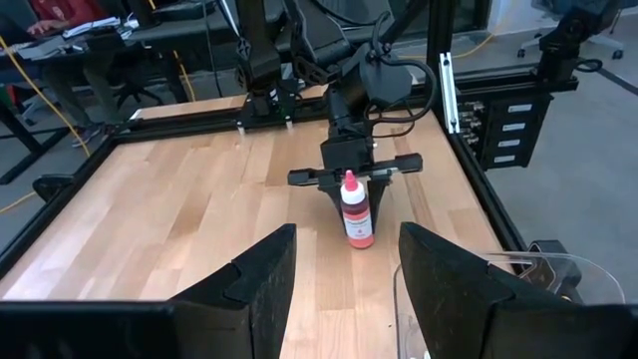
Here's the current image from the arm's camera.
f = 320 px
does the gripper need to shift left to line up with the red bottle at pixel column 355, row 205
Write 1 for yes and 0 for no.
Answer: 0
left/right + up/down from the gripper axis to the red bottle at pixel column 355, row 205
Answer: right 2.9 centimeters, down 10.4 centimeters
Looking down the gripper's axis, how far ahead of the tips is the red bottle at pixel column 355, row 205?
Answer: approximately 26.2 centimeters
